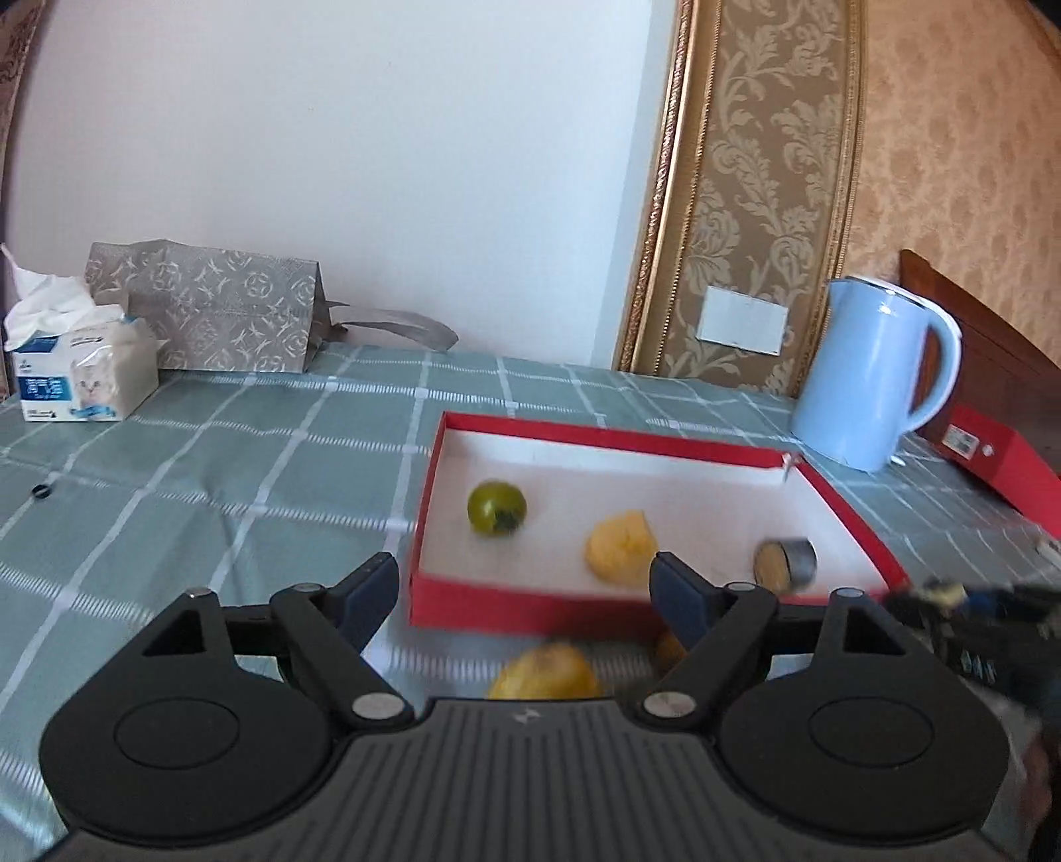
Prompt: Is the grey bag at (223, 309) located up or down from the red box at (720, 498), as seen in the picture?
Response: up

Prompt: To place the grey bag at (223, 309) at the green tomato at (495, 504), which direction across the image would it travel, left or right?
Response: right

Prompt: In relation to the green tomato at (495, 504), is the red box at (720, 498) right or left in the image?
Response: right

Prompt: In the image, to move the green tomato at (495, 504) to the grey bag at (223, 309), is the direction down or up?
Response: up

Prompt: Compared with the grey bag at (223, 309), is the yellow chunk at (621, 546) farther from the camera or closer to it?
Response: closer

